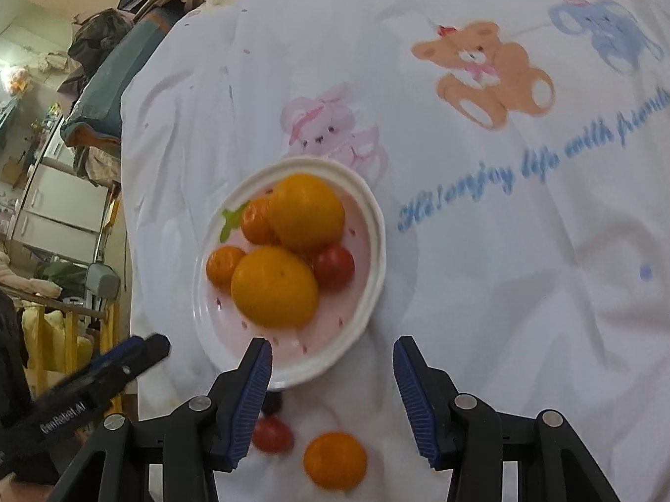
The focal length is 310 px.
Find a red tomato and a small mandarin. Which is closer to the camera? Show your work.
Red tomato: pixel (335, 266), depth ≈ 21.4 cm
Small mandarin: pixel (336, 460), depth ≈ 17.0 cm
Depths: 17.0 < 21.4
Answer: small mandarin
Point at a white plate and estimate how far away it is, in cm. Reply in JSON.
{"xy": [369, 215], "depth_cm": 21.4}
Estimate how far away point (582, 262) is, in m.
0.142
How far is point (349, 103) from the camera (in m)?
0.260
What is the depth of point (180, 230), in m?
0.335
